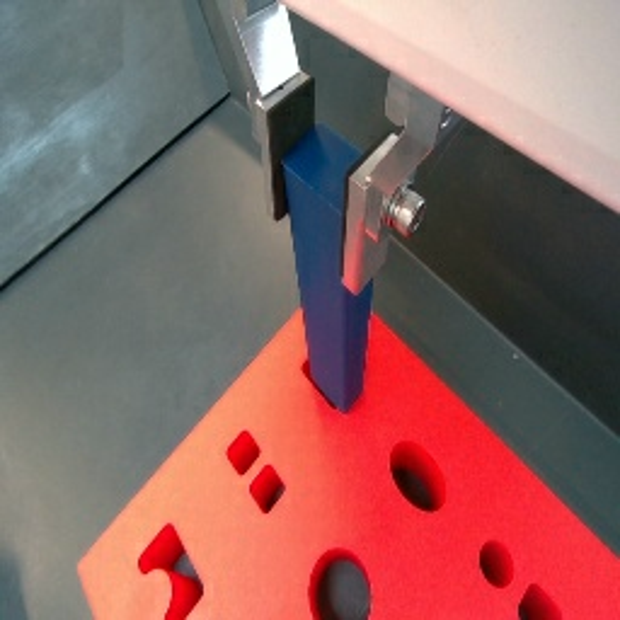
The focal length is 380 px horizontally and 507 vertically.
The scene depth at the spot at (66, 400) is 13.3 inches.
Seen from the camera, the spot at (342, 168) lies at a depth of 5.2 inches.
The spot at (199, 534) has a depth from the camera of 9.1 inches.
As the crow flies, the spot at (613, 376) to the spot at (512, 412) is 2.6 inches.
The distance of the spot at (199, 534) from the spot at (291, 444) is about 2.7 inches.
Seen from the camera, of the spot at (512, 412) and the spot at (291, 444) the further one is the spot at (512, 412).
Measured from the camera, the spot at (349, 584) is 9.9 inches away.
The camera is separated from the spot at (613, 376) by 10.0 inches.
